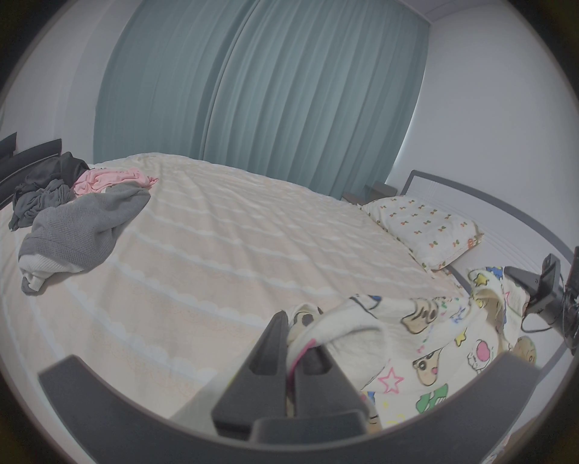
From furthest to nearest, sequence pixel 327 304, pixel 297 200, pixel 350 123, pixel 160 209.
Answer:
1. pixel 350 123
2. pixel 297 200
3. pixel 160 209
4. pixel 327 304

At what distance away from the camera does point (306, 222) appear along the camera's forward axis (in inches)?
20.02

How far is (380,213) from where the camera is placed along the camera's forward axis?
851 millimetres

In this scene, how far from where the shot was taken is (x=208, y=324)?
14.5 cm

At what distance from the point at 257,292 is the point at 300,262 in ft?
0.396

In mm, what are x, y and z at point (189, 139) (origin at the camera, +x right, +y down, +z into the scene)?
(-833, -781, 1065)

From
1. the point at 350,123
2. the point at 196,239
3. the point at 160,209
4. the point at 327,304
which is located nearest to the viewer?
the point at 327,304

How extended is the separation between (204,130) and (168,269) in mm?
1320

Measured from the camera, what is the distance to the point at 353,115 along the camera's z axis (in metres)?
1.058

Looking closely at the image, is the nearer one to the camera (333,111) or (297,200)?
(297,200)

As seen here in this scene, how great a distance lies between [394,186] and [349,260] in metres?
1.216

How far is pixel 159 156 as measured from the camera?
0.787m

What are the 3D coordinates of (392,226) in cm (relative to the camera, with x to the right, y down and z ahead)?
(55.4, -2.8, 73.6)

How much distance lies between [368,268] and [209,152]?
4.556ft

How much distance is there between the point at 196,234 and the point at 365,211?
99.4 cm

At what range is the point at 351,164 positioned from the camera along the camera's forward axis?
1.298 metres

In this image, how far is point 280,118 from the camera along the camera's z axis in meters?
1.065

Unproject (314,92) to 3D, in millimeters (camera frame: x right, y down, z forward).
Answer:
(208, -1092, 967)

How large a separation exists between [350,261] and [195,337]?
0.356 metres

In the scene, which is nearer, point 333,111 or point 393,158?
point 333,111

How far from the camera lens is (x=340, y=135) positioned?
1145mm

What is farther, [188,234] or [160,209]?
[160,209]

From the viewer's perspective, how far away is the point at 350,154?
4.099 feet
